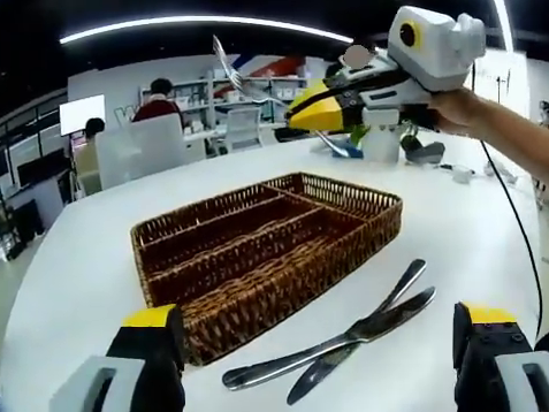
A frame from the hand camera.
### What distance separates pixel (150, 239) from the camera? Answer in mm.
350

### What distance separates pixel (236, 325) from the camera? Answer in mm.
187

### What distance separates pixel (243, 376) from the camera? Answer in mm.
162

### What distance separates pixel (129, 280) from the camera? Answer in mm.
296

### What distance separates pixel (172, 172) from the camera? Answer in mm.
938

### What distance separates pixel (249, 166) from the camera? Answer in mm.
858

